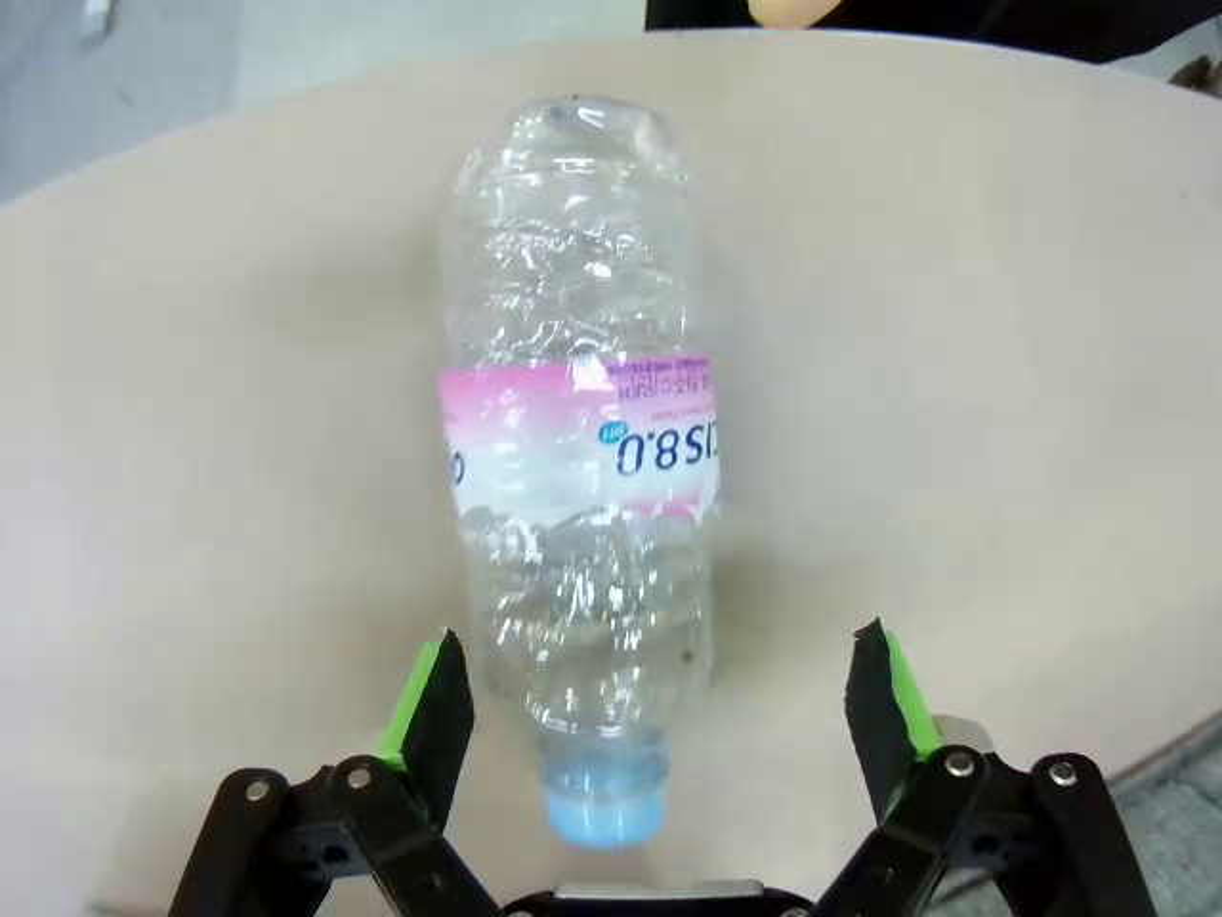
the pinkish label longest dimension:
5.4 centimeters
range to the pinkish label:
12.6 centimeters
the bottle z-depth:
12.5 centimeters
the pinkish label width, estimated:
2.8 centimeters
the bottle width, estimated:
5.3 centimeters
